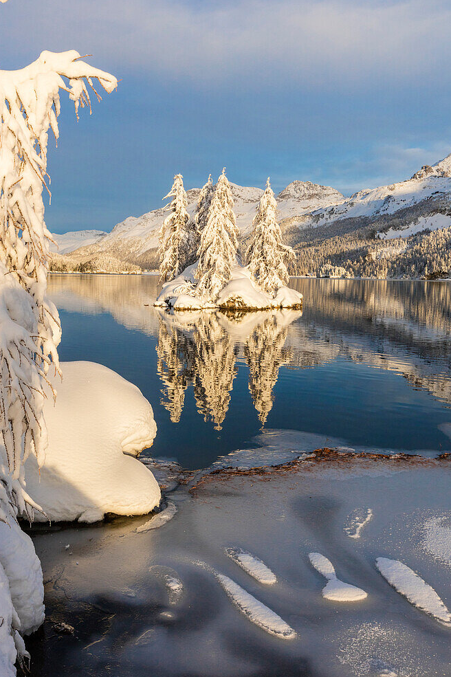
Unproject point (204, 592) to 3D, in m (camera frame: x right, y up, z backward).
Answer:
(-0.28, -3.41, -6.15)

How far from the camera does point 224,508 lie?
8.55 meters

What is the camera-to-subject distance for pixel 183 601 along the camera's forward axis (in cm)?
597

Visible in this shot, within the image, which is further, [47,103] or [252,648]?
[252,648]

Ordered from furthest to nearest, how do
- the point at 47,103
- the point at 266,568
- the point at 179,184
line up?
the point at 179,184 > the point at 266,568 > the point at 47,103

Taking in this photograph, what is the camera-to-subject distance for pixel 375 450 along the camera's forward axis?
1221 cm

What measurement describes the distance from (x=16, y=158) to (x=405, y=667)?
21.1ft

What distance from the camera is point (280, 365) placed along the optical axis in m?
22.7

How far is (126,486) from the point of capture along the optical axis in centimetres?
817

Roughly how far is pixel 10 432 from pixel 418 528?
6.87m

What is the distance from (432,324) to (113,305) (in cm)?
3268

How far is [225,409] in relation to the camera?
15688 mm

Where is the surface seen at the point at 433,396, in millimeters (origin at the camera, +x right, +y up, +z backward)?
(7960, -2200, -17572)

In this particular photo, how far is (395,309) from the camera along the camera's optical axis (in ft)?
170

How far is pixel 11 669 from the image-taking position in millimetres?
4031

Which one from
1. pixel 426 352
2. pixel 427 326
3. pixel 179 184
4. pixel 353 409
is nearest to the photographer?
pixel 353 409

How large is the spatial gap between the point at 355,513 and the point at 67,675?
543 cm

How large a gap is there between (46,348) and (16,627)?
118 inches

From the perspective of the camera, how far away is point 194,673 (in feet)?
16.1

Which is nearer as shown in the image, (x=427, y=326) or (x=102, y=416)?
(x=102, y=416)

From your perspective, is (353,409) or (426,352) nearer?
(353,409)

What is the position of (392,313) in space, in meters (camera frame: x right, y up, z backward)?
(17.55, 2.71, -48.01)

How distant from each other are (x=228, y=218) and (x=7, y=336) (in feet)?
144
